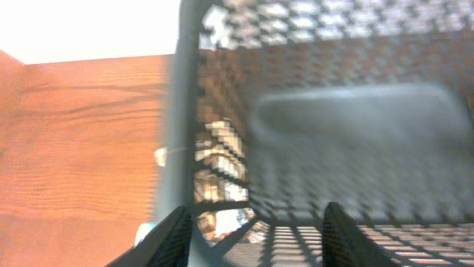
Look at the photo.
<question>how far forward must the claw go to be level with the basket at (320, 114)</question>
<answer>~31.8 centimetres</answer>
<question>If I wanted my jaws lined up with the basket at (320, 114), how far would I slide sideways?</question>
<answer>right: 14.1 centimetres</answer>
